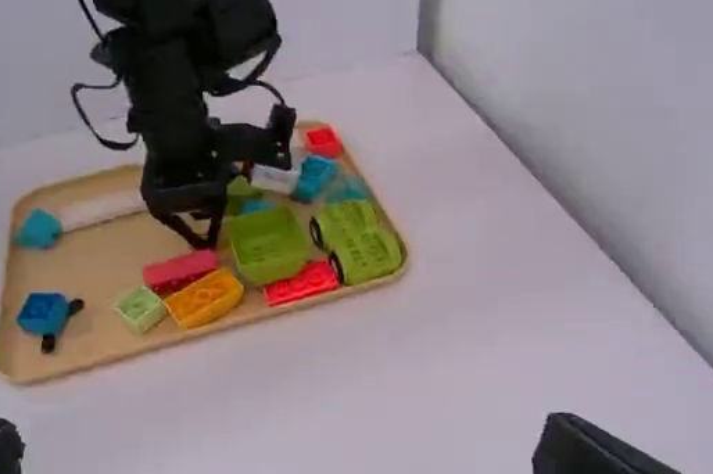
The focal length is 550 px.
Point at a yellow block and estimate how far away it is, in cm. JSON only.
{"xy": [207, 300], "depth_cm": 46.8}
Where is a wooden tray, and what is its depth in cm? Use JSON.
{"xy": [96, 262], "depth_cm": 54.5}
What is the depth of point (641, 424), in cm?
37.8
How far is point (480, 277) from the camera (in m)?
0.48
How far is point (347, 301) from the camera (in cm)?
48.1
